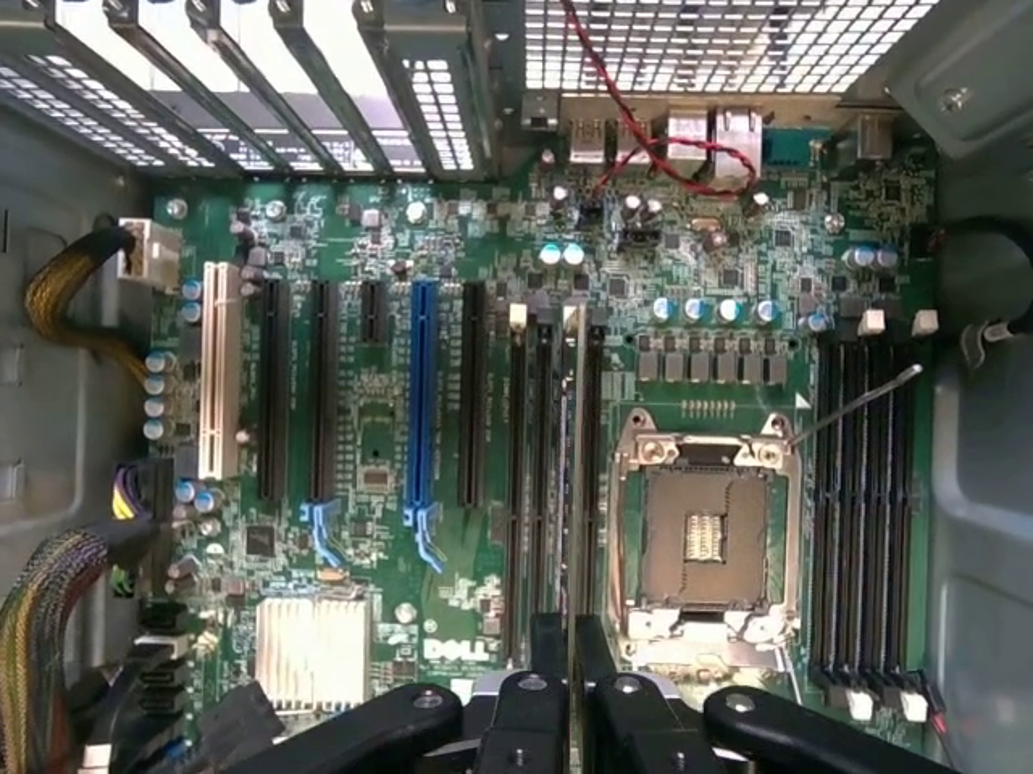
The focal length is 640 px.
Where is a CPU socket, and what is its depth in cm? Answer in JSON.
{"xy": [707, 532], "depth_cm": 25.9}
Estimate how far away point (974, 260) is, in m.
0.234
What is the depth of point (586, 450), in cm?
25.9
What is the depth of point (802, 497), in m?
0.258
